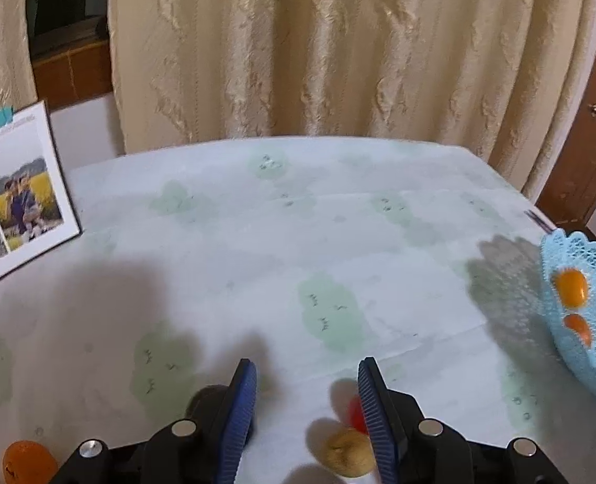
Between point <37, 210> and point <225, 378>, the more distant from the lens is point <37, 210>.
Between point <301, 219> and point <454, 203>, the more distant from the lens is point <454, 203>.
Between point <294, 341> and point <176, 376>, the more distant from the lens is point <294, 341>.
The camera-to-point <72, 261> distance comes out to 240 mm.
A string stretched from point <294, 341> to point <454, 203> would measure 273 mm.
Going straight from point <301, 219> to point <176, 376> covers 180 mm.
